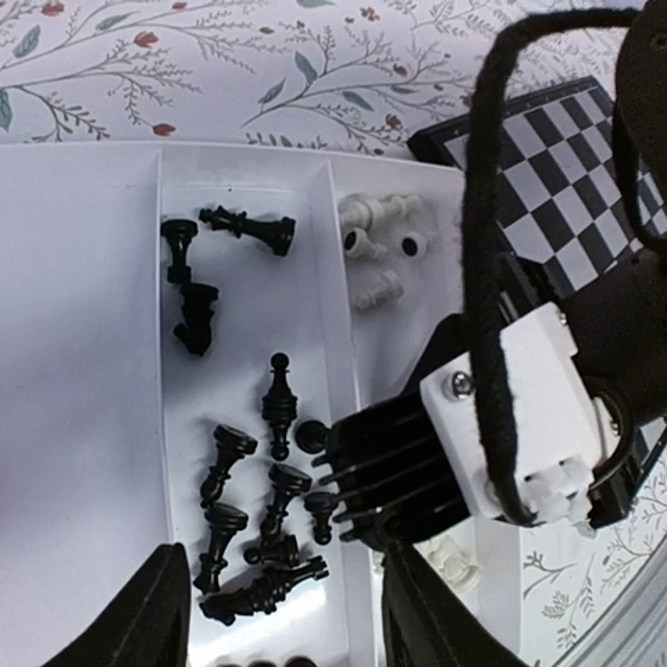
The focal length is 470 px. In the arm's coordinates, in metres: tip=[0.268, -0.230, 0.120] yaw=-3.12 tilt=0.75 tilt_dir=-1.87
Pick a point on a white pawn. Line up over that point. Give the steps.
White pawn: at (386, 288)
Going straight down, the gripper lands at: (220, 509)
Gap right in the image ≈ 0.084 m
Gap up in the image ≈ 0.106 m
Image right, in the arm's axes = (cos(yaw), sin(yaw)) = (cos(-3.12), sin(-3.12)) = (-1.000, -0.022)
Image up, in the arm's axes = (-sin(yaw), cos(yaw)) = (0.022, -1.000)
Move = gap right × image right + gap up × image up = 0.084 × (-1.000, -0.022) + 0.106 × (0.022, -1.000) = (-0.082, -0.108) m
New position = tip + move = (0.268, -0.230) + (-0.082, -0.108) = (0.186, -0.338) m
Distance to move = √((-0.082)² + (-0.108)²) = 0.136 m
Lined up to begin with (within 0.02 m)? 0.136 ≥ 0.02, so no
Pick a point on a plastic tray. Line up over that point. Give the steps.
Plastic tray: at (68, 416)
Going straight down, the gripper lands at: (220, 509)
Gap right in the image ≈ -0.067 m
Gap up in the image ≈ 0.037 m
Image right, in the arm's axes = (cos(yaw), sin(yaw)) = (cos(-3.12), sin(-3.12)) = (-1.000, -0.022)
Image up, in the arm's axes = (-sin(yaw), cos(yaw)) = (0.022, -1.000)
Move = gap right × image right + gap up × image up = -0.067 × (-1.000, -0.022) + 0.037 × (0.022, -1.000) = (0.068, -0.036) m
New position = tip + move = (0.268, -0.230) + (0.068, -0.036) = (0.336, -0.266) m
Distance to move = √(0.068² + (-0.036)²) = 0.077 m
Lined up to begin with (within 0.02 m)? 0.077 ≥ 0.02, so no
